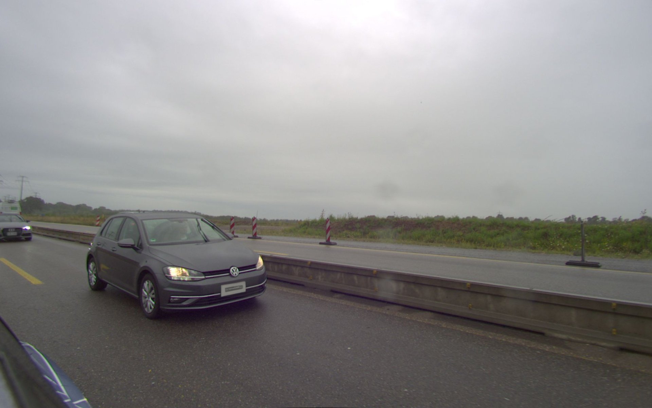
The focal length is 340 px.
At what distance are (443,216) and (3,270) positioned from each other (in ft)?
71.4

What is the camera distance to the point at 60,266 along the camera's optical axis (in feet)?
31.3

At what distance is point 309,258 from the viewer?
10993 millimetres

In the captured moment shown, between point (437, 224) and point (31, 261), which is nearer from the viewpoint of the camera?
point (31, 261)

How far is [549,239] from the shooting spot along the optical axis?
1686 cm

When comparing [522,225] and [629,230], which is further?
[522,225]

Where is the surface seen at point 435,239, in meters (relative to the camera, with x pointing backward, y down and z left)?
(-20.62, 2.17, -7.00)

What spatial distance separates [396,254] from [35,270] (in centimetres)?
1069

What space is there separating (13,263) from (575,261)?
16394 mm

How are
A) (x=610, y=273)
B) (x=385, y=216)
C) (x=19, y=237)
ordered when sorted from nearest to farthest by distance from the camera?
(x=610, y=273)
(x=19, y=237)
(x=385, y=216)

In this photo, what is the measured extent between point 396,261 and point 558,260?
508cm

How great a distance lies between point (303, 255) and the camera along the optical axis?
11597mm

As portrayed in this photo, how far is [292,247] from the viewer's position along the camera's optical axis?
582 inches

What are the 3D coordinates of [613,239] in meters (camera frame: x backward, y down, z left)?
(-15.34, 1.60, -13.23)

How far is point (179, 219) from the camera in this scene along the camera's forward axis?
6842 millimetres

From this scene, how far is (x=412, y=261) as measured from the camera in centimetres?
1018

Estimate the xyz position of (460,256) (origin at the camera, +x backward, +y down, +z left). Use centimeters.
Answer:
(-1189, 183, -492)

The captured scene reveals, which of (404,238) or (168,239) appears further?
(404,238)

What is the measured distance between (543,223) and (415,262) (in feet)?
41.8

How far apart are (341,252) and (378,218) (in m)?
14.2

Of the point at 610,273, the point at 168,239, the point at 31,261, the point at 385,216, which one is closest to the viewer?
the point at 168,239

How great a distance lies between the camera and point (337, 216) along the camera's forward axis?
29.8m

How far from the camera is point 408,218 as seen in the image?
2457 cm
